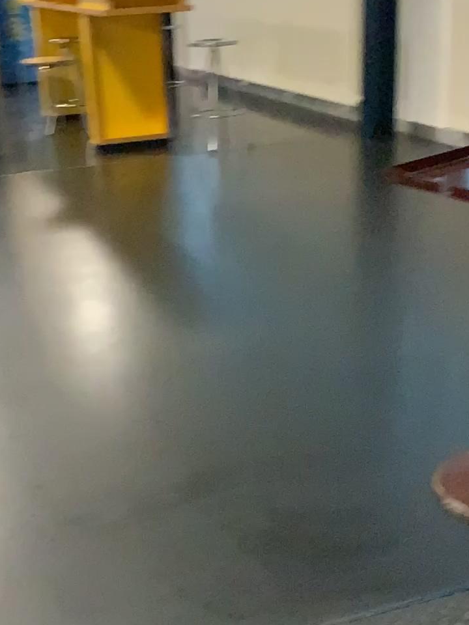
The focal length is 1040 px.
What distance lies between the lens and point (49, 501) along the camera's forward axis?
2218 millimetres

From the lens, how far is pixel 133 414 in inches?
104

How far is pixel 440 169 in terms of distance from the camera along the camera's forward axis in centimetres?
206

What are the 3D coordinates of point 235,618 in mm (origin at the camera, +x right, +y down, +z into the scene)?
(2, 542, 1801)

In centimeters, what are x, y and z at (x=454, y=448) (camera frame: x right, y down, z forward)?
(51, 31, 238)

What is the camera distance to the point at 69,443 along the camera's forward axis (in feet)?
8.16

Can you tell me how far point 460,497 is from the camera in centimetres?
213

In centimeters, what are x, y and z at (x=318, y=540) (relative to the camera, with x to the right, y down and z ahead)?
(17, 45, 203)

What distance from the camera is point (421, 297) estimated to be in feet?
11.2

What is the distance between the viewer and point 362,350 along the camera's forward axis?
2991mm

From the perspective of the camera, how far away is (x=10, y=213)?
15.7 feet

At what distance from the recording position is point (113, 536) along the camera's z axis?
2.07 metres

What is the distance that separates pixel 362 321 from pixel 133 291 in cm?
84
